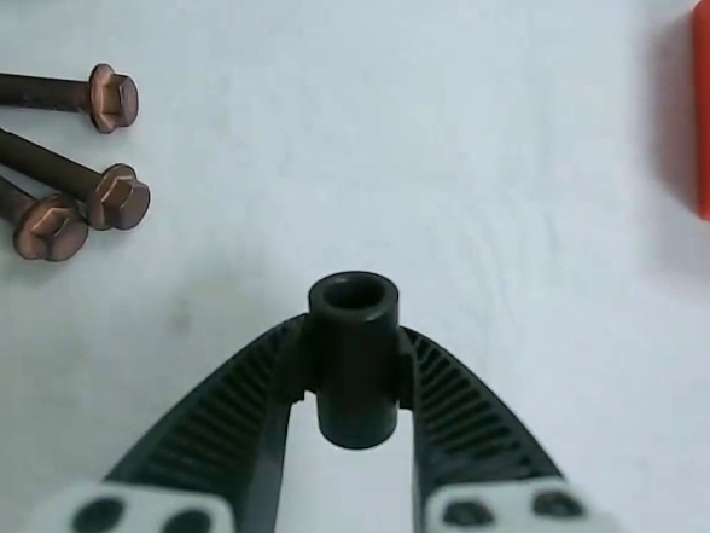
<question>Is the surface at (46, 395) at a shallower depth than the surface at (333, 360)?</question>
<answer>no</answer>
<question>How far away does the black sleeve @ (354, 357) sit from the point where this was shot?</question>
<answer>11.9 cm</answer>
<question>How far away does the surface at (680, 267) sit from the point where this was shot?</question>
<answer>19.4 cm</answer>
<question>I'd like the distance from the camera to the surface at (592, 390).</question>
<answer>17.7 cm</answer>
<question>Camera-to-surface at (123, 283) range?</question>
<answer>16.7 cm</answer>
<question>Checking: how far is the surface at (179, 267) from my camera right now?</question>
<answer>17.0 cm</answer>
